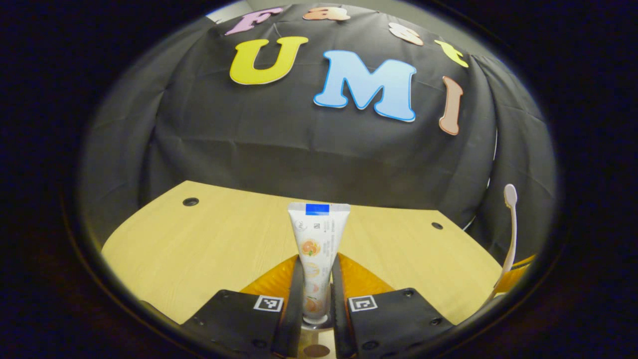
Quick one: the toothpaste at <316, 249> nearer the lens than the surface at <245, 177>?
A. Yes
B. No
A. Yes

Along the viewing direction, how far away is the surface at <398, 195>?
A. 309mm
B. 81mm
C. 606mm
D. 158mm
C. 606mm

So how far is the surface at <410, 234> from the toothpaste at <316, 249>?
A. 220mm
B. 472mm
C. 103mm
B. 472mm

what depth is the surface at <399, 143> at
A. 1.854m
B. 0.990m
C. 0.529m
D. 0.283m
C. 0.529m

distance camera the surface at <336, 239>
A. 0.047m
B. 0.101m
B. 0.101m

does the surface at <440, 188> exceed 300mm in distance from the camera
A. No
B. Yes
B. Yes

